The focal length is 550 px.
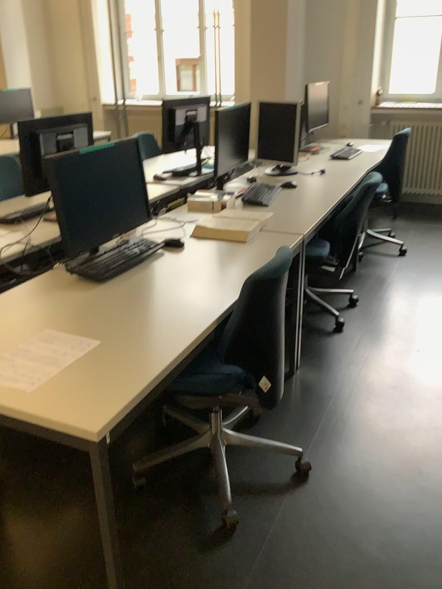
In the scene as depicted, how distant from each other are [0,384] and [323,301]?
251 cm

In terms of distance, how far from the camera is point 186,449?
2.13m

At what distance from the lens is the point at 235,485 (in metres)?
2.11

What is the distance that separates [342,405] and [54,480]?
1315mm

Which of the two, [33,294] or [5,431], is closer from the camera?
[33,294]

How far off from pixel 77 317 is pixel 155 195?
1958 mm

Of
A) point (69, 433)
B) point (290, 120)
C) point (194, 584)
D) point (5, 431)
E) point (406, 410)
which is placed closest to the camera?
point (69, 433)

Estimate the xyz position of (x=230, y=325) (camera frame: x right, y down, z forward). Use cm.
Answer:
(3, 10, 178)

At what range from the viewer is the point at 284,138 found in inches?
156

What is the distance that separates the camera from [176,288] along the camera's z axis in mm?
2060

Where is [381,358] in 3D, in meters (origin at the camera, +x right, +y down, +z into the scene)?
(0.87, 0.35, 3.00)

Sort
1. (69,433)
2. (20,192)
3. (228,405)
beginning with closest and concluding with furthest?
(69,433) → (228,405) → (20,192)

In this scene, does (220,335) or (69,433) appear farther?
(220,335)

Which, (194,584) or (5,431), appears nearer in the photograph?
(194,584)

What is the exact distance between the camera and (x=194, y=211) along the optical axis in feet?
10.4

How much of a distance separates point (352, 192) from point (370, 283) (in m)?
0.87

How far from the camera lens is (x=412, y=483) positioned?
2103mm

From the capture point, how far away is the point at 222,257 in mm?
2375

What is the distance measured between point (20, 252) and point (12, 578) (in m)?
1.40

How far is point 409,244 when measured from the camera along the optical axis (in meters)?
4.83

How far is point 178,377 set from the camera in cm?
202

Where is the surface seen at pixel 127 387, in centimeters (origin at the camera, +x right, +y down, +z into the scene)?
(-24, 24, 142)

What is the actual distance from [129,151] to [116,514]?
1.40 m
